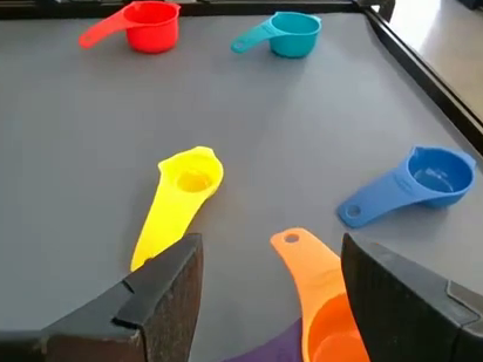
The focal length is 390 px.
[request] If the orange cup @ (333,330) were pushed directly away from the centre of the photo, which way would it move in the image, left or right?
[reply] right
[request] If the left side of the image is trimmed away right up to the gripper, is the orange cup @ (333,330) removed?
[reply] no
